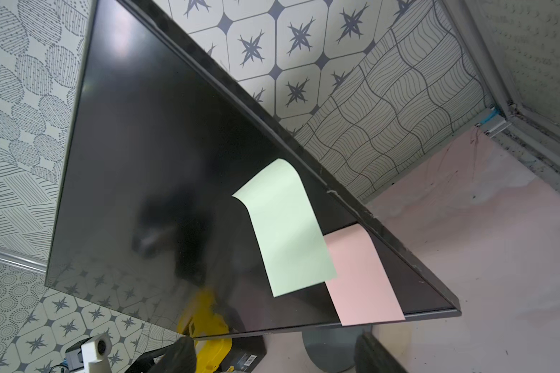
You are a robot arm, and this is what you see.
<question>Relative to the gripper, how far over to the left or right is the pink note at <362, 295>? Roughly is fine.</question>
<answer>69mm right</answer>
<question>how far to the sticky note at <298, 263> from the fingertips
Roughly is fine.</question>
<answer>56mm</answer>
<question>Forward distance along the tool axis, fingertips to the pink note at <362, 295>? Roughly is fine.</question>
<answer>78mm</answer>
